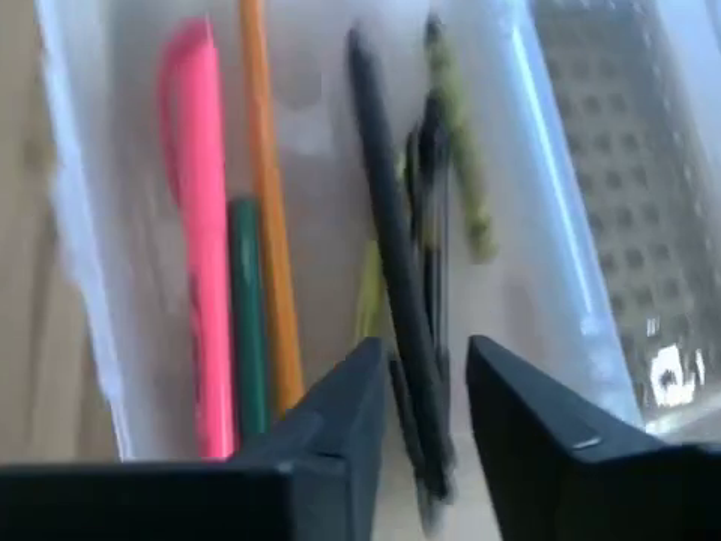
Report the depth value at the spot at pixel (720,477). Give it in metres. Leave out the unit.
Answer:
0.034
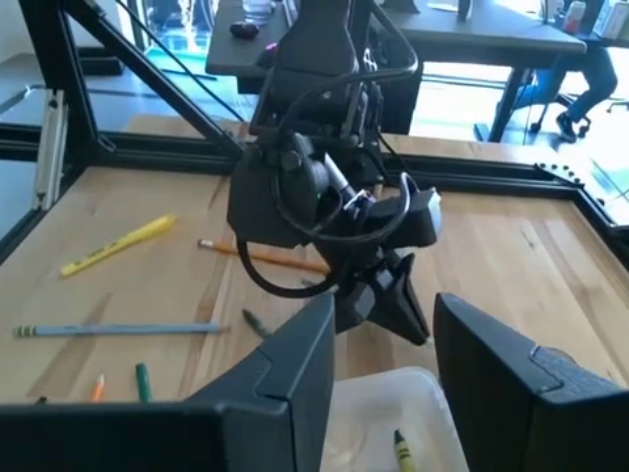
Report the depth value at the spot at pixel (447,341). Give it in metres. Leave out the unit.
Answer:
0.089
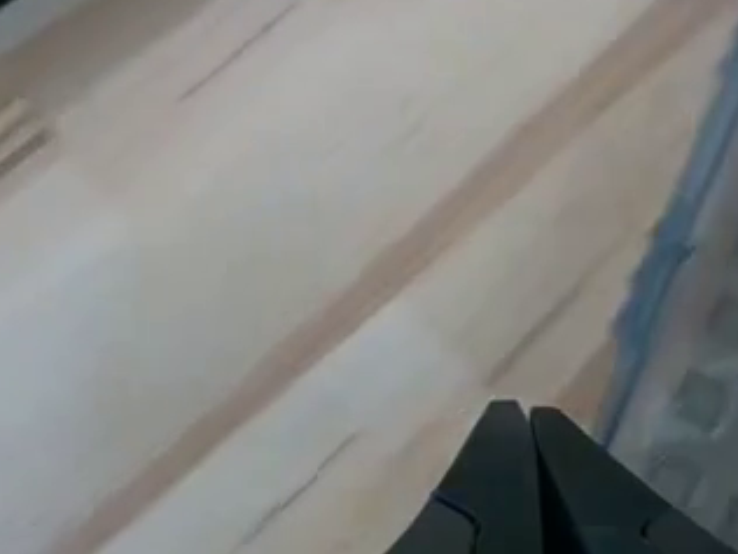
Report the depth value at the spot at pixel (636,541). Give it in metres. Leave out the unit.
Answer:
0.064
